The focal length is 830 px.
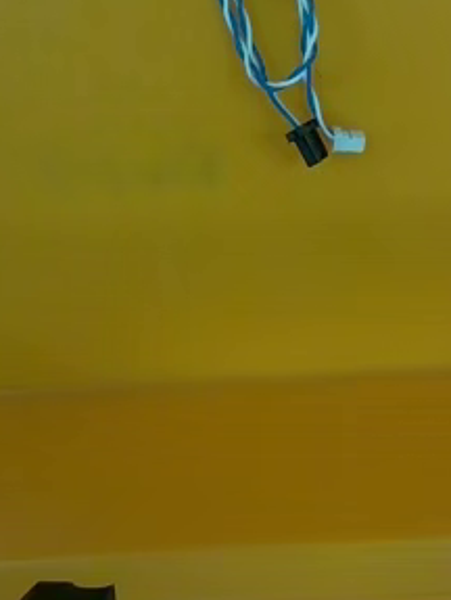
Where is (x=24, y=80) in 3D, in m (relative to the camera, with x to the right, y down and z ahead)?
(-0.051, -0.056, 0.212)

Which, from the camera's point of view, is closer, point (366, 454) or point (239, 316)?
point (366, 454)

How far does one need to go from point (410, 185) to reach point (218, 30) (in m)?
0.064

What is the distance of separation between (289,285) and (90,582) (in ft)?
0.291

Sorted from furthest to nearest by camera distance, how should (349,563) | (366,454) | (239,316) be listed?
(239,316), (366,454), (349,563)

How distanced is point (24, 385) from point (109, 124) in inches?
3.22

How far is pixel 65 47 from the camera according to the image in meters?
0.207

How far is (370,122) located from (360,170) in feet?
0.043

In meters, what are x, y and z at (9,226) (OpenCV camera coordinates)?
(-0.058, -0.020, 0.228)

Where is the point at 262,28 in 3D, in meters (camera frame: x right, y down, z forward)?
(0.009, -0.068, 0.201)

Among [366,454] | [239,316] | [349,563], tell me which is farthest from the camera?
[239,316]

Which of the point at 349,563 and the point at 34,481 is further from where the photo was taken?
the point at 34,481

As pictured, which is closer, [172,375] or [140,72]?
[140,72]

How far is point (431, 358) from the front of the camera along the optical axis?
0.768 ft

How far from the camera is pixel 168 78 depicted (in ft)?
0.684

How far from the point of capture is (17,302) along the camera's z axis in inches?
9.33

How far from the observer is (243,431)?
222 mm

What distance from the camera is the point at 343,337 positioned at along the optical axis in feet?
0.767

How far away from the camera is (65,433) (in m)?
0.230

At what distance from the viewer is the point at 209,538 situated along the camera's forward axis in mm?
189

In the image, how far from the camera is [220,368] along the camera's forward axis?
24.1 centimetres

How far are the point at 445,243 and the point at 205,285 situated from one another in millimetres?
67

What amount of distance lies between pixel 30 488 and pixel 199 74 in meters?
0.110
